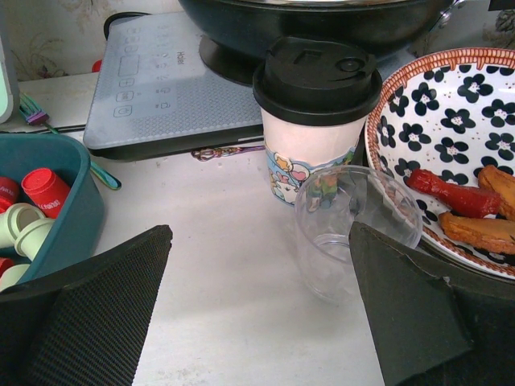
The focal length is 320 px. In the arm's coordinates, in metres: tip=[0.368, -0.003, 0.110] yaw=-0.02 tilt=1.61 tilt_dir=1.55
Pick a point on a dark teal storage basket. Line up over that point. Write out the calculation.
Dark teal storage basket: pixel (70, 243)
Where the gripper would land: (259, 316)
Error right in the picture: about -0.130 m
Error up in the picture: about 0.033 m
Picture right, in the arm's axes = (cos(yaw), sin(yaw)) = (cos(-0.02), sin(-0.02)) = (1.000, -0.020)
Picture up, in the arm's axes = (-sin(yaw), cos(yaw)) = (0.020, 1.000)
Move = error right * picture right + error up * picture up = -0.130 * (1.000, -0.020) + 0.033 * (0.020, 1.000) = (-0.129, 0.036) m
Goal = tip + move = (0.368, -0.003) + (-0.129, 0.036) = (0.239, 0.033) m
Distance to move = sqrt((-0.129)^2 + 0.036^2) = 0.134 m
Lined up already (within 0.02 m)? 0.134 >= 0.02, so no
